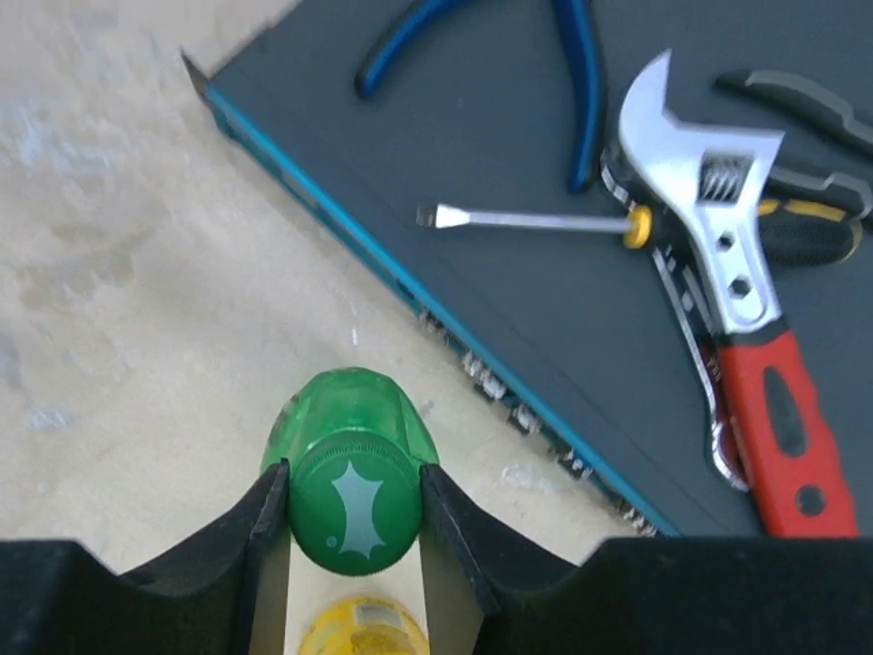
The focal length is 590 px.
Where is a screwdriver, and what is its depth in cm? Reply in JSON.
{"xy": [812, 238], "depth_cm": 26.1}
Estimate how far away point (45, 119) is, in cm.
31.4
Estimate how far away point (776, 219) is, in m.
0.260
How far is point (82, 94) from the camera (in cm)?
31.7
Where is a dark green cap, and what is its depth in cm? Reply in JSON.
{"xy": [353, 504], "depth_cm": 12.6}
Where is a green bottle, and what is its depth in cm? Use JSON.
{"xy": [349, 435], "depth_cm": 13.2}
